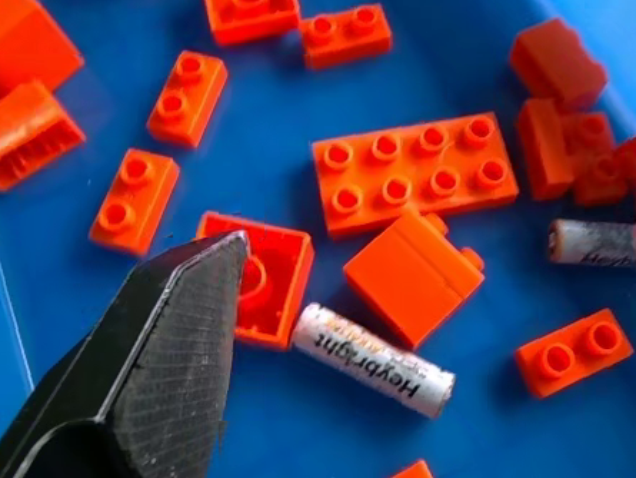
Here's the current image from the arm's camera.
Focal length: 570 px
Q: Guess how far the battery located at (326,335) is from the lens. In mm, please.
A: The battery located at (326,335) lies at roughly 151 mm from the camera.
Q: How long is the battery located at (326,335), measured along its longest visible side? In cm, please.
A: The longest measurement of the battery located at (326,335) is around 5 cm.
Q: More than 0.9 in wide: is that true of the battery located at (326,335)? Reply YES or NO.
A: NO
